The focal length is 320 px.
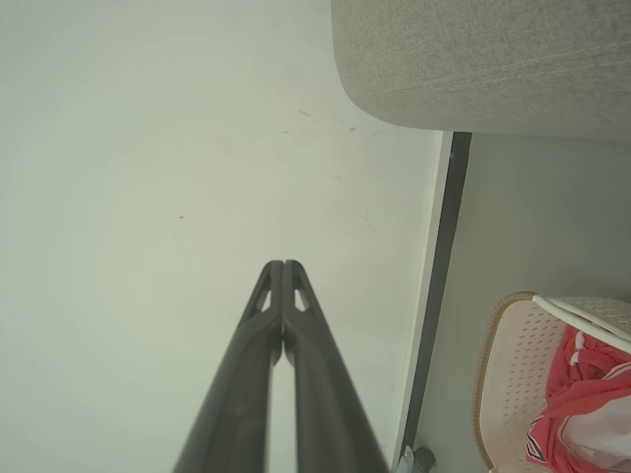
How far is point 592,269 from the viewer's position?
50.8 centimetres

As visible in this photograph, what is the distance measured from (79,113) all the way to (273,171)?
1.181 ft

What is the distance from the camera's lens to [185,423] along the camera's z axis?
811 millimetres

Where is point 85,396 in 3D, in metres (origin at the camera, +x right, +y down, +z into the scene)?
(-0.559, 0.386, 0.712)

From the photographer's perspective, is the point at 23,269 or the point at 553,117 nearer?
the point at 553,117

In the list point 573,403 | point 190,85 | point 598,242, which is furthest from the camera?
point 190,85

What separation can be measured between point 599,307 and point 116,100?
2.560ft

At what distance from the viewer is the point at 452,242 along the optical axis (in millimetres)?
842

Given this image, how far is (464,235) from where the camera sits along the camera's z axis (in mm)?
805

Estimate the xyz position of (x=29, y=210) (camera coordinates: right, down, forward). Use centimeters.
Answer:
(-54.5, -5.1, 57.5)

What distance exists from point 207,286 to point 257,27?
517 millimetres

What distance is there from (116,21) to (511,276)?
0.862 m

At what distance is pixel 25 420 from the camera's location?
69.1 cm

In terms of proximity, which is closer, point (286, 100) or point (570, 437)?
point (570, 437)

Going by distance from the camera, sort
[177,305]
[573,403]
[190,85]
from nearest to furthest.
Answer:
[573,403] < [190,85] < [177,305]

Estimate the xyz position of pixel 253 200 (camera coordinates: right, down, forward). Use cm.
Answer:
(-13.2, -8.0, 67.9)

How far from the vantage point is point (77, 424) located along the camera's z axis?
72.7 centimetres

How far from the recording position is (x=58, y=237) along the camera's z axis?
23.65 inches

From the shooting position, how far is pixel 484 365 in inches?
19.58

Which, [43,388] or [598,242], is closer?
[598,242]

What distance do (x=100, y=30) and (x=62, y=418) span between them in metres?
0.857

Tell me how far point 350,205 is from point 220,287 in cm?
35.1

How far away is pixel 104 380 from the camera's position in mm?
712
